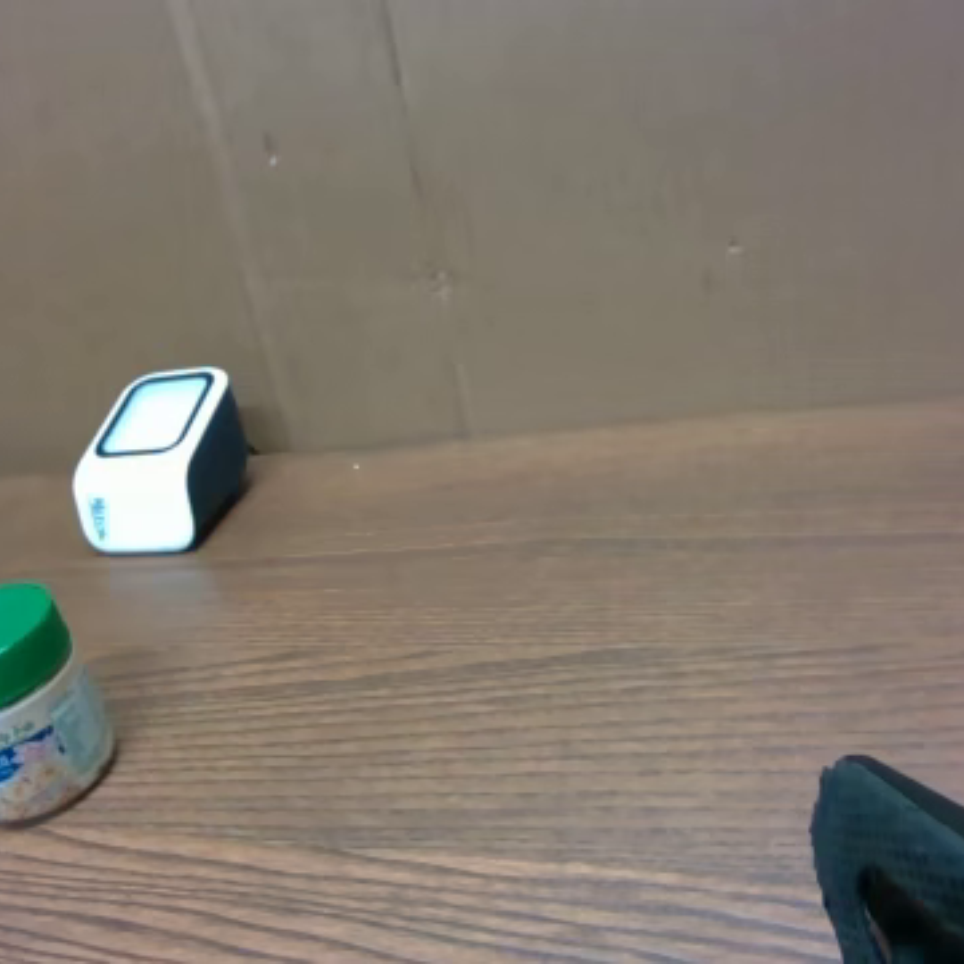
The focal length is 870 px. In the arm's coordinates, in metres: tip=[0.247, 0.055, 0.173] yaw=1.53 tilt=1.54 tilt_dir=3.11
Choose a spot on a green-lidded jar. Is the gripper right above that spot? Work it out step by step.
Green-lidded jar: at (1, 692)
Going straight down, the gripper lands: below the image
Offset right in the image ~ -0.189 m
Offset up in the image ~ 0.203 m
Image right, in the arm's axes = (cos(yaw), sin(yaw)) = (cos(1.53), sin(1.53)) = (0.041, 0.999)
Image up, in the arm's axes = (-sin(yaw), cos(yaw)) = (-0.999, 0.041)
Move = offset right * image right + offset up * image up = -0.189 * (0.041, 0.999) + 0.203 * (-0.999, 0.041) = (-0.211, -0.180) m
New position = tip + move = (0.247, 0.055) + (-0.211, -0.180) = (0.036, -0.125) m
Length of the move = sqrt((-0.211)**2 + (-0.180)**2) = 0.277 m
Lined up (within 0.02 m)? 0.277 >= 0.02, so no
